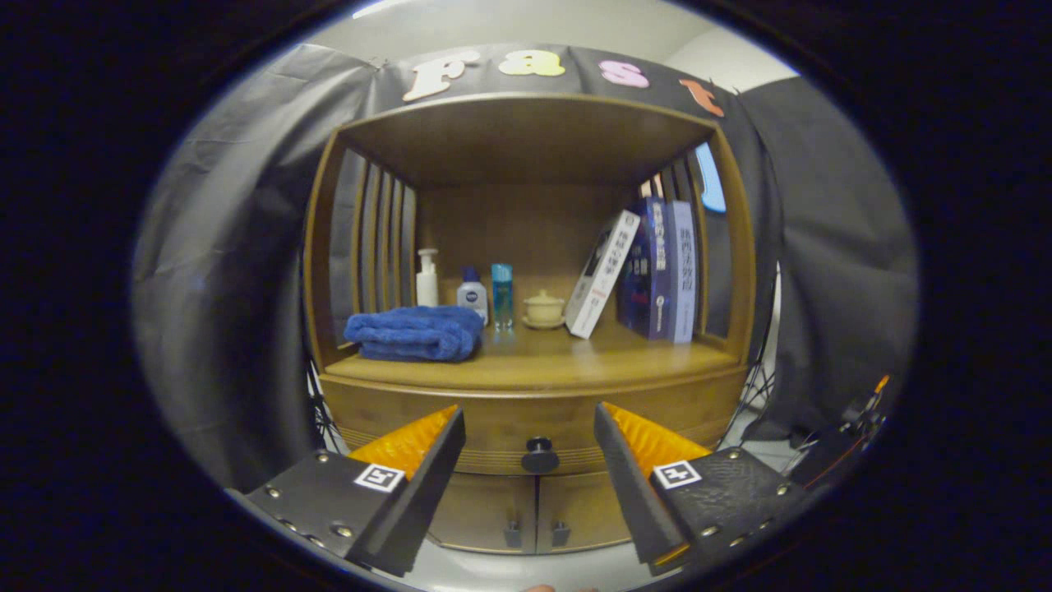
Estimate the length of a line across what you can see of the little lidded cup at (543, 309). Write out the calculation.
Real span ≈ 7.4 cm
Edges: (524, 308), (563, 310)
Span in the image = sqrt((563 - 524)^2 + (310 - 308)^2) = 39 px
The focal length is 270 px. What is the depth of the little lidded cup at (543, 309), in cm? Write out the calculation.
Distance = focal length * real span / span in the image = 270 * 7.4 / 39 = 51.2 cm
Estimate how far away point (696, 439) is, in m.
0.266
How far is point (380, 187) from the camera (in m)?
0.382
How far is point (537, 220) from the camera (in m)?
0.580
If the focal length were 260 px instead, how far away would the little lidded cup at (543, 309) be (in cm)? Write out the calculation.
Distance = focal length * real span / span in the image = 260 * 7.4 / 39 = 49.3 cm
